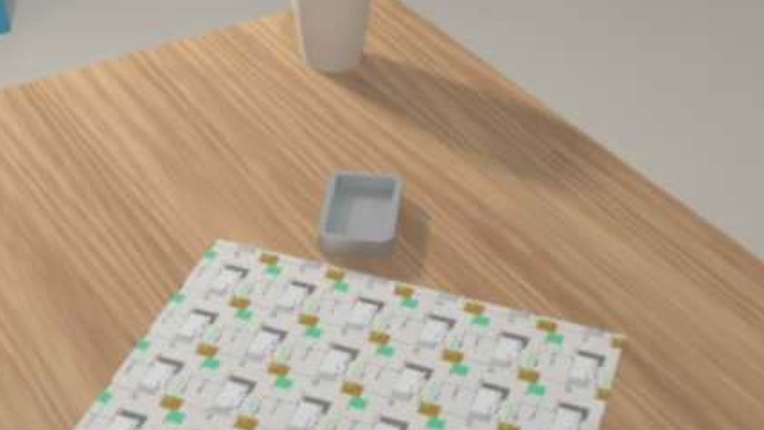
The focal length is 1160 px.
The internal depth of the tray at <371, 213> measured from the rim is 11 mm.
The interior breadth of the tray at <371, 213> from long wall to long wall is 44 mm.
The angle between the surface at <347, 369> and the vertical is 90 deg.
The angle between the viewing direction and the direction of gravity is 53 deg.
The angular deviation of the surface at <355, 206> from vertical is 90 deg.
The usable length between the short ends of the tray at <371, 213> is 73 mm.
